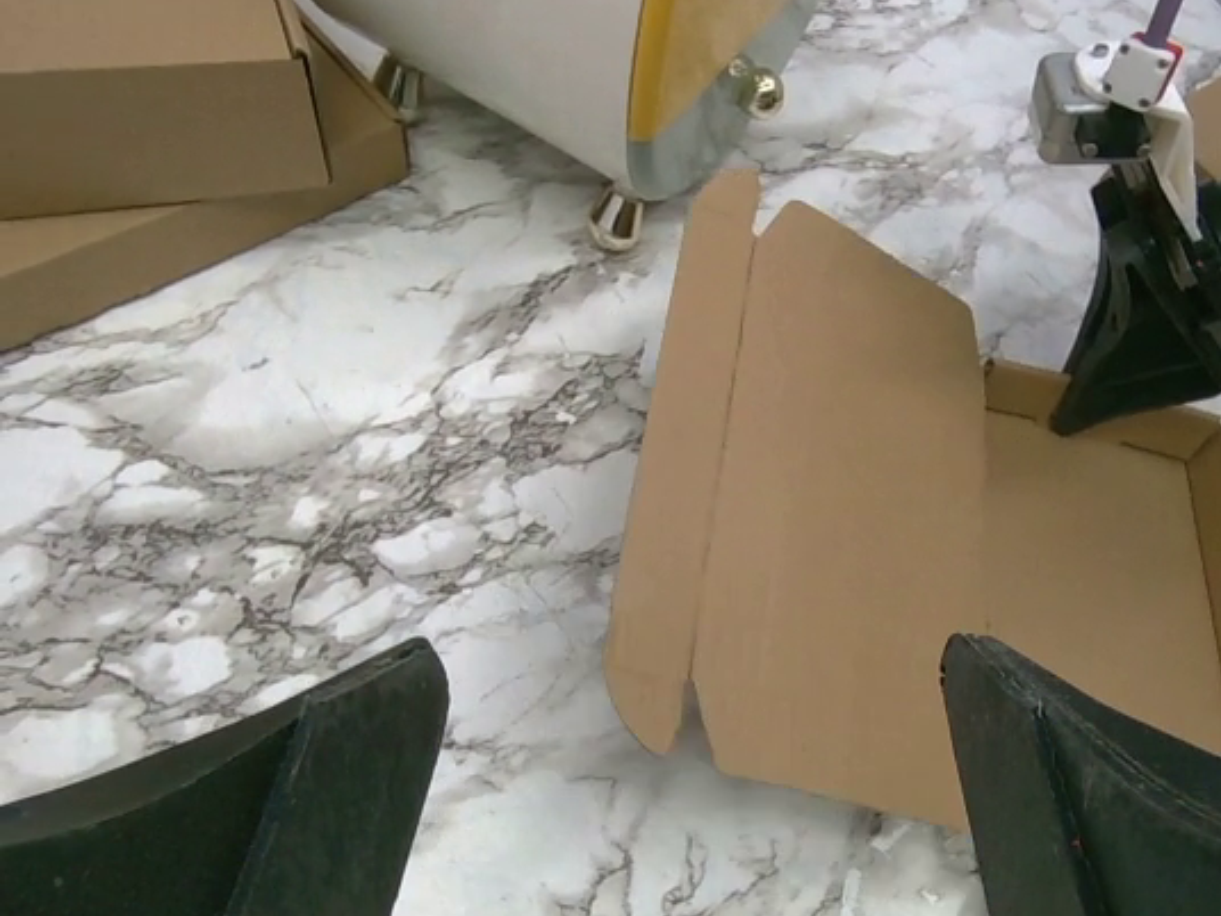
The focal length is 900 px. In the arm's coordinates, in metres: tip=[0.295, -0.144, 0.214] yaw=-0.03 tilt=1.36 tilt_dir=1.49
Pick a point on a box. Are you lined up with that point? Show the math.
Box: pixel (144, 94)
Where the gripper would land if it went straight down: (588, 846)
Offset right in the image ~ -0.180 m
Offset up in the image ~ 0.231 m
Image right, in the arm's axes = (cos(yaw), sin(yaw)) = (cos(-0.03), sin(-0.03)) = (1.000, -0.030)
Image up, in the arm's axes = (-sin(yaw), cos(yaw)) = (0.030, 1.000)
Move = offset right * image right + offset up * image up = -0.180 * (1.000, -0.030) + 0.231 * (0.030, 1.000) = (-0.173, 0.236) m
Target = tip + move = (0.295, -0.144) + (-0.173, 0.236) = (0.122, 0.092) m
Length of the move = sqrt((-0.173)**2 + 0.236**2) = 0.293 m
Lined up (within 0.02 m)? 0.293 >= 0.02, so no
